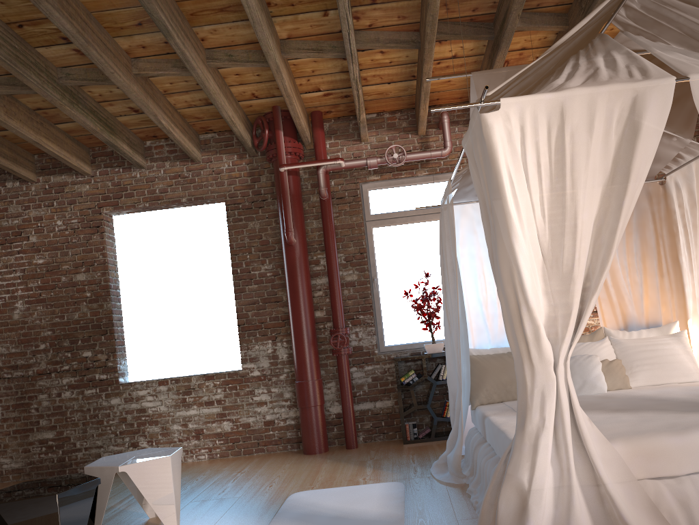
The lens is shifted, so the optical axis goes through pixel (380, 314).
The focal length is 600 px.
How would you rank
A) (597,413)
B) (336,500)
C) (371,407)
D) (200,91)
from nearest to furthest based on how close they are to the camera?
(597,413)
(336,500)
(200,91)
(371,407)

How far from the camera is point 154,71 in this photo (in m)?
4.73

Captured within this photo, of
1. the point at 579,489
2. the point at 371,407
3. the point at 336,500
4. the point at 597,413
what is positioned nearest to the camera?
the point at 579,489

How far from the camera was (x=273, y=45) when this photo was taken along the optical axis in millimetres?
4309

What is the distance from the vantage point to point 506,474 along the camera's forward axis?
269 cm

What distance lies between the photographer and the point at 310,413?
5885 millimetres

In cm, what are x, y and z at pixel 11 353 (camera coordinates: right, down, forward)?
(-385, 40, 630)

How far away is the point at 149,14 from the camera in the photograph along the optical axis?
147 inches

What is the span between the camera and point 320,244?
6237mm

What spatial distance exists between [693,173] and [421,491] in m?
3.03

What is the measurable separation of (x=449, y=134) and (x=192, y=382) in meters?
3.60

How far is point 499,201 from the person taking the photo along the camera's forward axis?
8.79 feet

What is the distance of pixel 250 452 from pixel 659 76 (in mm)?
5010

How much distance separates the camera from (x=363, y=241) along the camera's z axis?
20.4 feet

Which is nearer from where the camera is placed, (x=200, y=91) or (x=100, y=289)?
(x=200, y=91)

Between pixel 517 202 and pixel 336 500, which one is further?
pixel 336 500

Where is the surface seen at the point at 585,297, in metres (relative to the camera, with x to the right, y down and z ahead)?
(0.94, -0.08, 2.75)

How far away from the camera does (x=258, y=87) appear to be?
17.7ft

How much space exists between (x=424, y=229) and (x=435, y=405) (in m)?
1.82

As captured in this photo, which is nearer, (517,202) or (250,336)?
(517,202)

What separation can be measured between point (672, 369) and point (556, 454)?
7.49 ft

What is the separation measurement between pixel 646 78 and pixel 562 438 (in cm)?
165

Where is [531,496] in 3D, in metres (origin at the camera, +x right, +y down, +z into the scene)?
(0.65, 0.78, 2.58)
